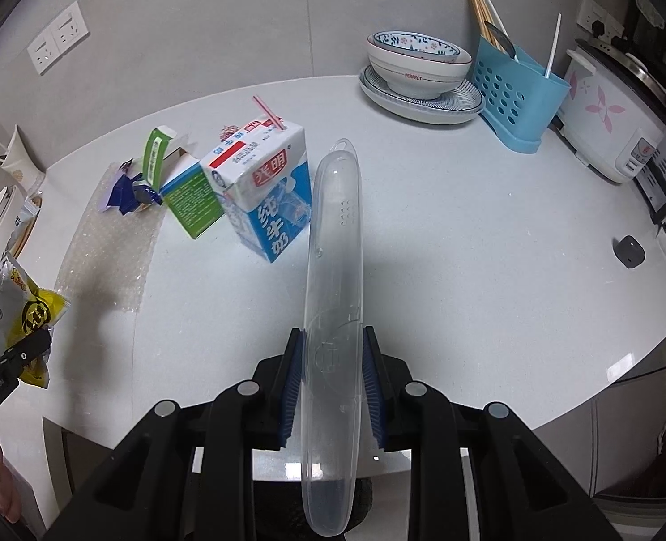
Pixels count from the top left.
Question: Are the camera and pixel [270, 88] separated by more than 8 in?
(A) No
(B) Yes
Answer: B

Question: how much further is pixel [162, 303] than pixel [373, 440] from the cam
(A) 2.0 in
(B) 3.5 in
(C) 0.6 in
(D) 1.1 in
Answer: A

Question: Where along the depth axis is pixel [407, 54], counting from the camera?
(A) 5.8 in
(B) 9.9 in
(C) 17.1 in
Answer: B

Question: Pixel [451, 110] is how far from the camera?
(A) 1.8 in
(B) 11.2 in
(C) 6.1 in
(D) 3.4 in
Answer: B

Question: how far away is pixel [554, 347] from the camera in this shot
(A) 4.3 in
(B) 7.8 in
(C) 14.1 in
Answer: B

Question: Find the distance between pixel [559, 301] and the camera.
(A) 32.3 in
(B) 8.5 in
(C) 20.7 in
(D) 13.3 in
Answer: B

